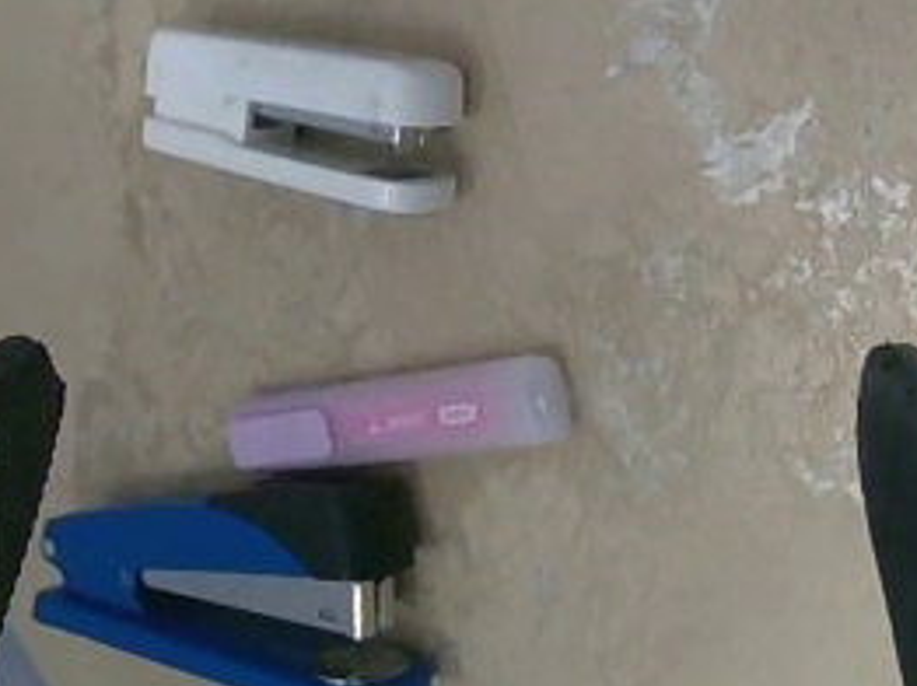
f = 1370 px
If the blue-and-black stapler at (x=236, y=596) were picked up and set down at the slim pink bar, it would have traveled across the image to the right.
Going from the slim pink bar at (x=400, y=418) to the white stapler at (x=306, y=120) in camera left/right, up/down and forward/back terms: 3cm left, 8cm up and 0cm forward.
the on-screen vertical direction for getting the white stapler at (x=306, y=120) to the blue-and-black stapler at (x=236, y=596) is down
